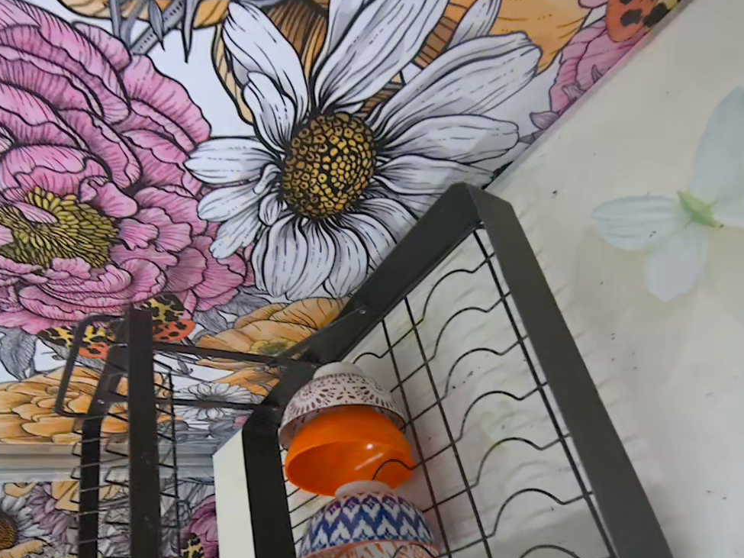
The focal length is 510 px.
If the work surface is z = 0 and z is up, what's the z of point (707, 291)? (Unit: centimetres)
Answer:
about 0.0 cm
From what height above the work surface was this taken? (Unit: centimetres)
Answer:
about 33.0 cm
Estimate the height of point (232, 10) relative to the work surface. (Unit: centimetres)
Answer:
about 23.7 cm
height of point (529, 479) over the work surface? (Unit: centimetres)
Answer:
about 2.1 cm
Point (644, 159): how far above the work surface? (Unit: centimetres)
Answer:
about 0.0 cm
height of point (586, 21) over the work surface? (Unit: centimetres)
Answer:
about 3.0 cm
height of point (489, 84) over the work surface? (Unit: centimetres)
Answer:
about 5.8 cm
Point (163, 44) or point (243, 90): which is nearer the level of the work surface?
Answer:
point (243, 90)
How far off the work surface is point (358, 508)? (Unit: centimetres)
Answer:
about 9.5 cm
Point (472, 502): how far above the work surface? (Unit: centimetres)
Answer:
about 2.2 cm
